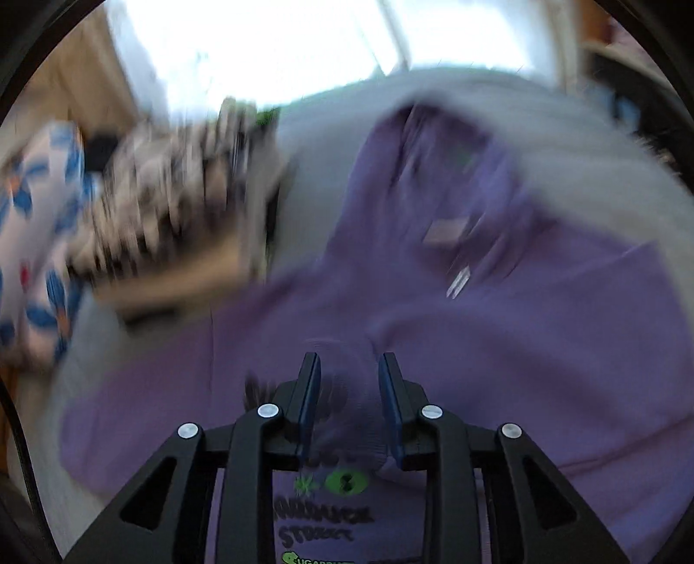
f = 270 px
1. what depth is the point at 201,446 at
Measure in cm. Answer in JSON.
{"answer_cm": 6.2}
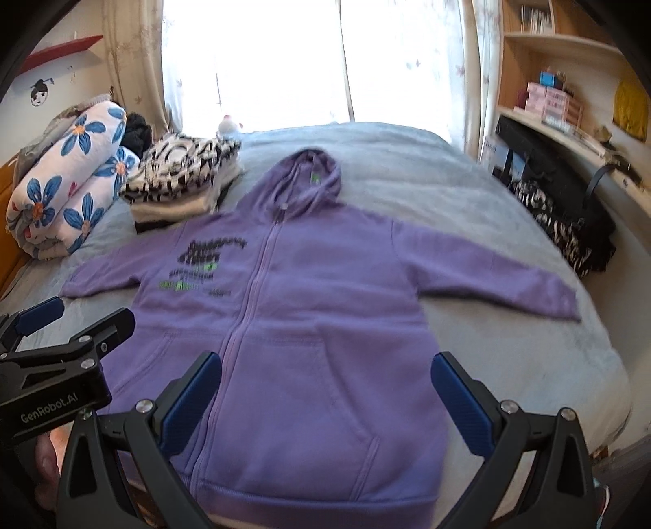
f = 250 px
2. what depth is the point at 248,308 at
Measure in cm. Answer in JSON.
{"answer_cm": 35.0}
